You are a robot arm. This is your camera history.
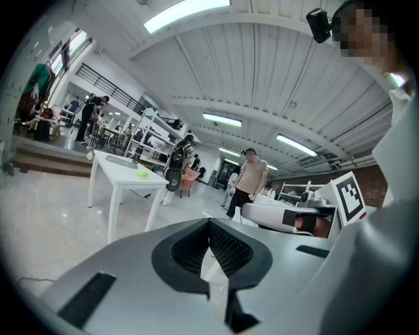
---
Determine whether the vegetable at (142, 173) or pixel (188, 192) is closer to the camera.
vegetable at (142, 173)

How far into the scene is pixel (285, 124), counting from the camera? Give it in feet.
6.0

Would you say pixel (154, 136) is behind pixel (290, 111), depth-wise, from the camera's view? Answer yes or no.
Yes.

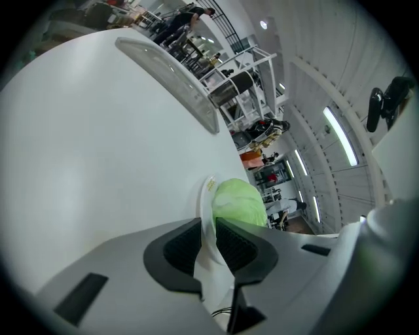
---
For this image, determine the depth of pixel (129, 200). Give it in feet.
0.2

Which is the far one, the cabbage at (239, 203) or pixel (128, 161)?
cabbage at (239, 203)

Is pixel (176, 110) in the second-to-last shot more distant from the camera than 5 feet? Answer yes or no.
Yes.

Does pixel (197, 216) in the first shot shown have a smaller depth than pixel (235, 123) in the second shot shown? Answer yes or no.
Yes.

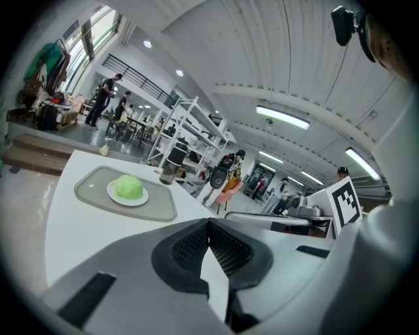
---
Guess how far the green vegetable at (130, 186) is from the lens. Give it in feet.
0.9

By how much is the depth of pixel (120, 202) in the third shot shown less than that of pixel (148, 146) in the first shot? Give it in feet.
7.2

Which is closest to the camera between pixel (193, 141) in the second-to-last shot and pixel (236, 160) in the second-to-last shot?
pixel (193, 141) in the second-to-last shot

